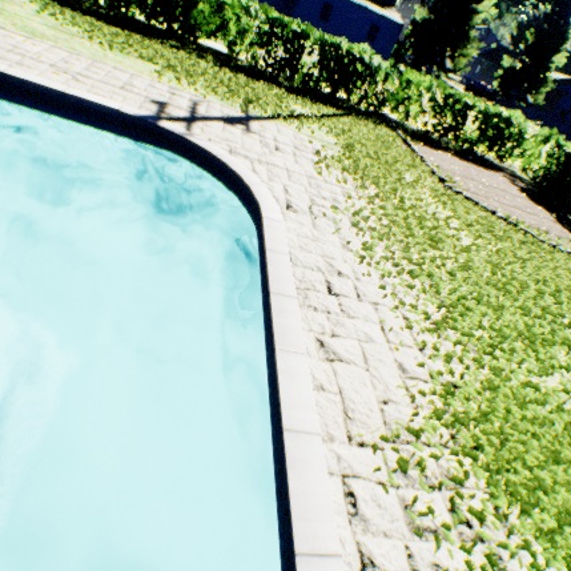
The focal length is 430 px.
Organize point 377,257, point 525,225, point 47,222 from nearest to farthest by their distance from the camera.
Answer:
point 377,257
point 47,222
point 525,225

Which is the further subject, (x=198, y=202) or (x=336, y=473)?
(x=198, y=202)

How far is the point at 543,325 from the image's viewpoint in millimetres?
6264

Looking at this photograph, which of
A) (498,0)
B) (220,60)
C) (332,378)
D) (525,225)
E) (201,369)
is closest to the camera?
(332,378)

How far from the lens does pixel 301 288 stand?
4.84 metres

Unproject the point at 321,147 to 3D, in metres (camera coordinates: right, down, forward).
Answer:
(0.83, -3.18, 9.71)

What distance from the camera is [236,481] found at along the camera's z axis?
4334 mm

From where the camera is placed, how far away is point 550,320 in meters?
6.54

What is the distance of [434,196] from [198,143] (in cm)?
557

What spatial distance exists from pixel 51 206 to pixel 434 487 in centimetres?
788

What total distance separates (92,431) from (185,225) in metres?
3.86

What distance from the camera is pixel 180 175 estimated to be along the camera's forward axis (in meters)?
7.57

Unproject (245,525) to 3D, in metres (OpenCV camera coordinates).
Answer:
(-0.34, 2.08, 3.73)

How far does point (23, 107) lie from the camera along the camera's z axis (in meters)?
6.97

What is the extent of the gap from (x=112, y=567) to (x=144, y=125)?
6.31m

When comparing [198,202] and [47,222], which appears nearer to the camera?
[198,202]

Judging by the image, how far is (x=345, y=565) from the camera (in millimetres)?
2611

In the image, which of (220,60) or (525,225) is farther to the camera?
(220,60)

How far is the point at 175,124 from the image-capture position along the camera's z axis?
24.8ft

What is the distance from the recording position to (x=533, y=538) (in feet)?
10.6

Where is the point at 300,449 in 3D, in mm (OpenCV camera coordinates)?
(110, 1189, 3104)

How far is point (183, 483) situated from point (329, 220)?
4221 millimetres

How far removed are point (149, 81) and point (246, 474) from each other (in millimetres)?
8210
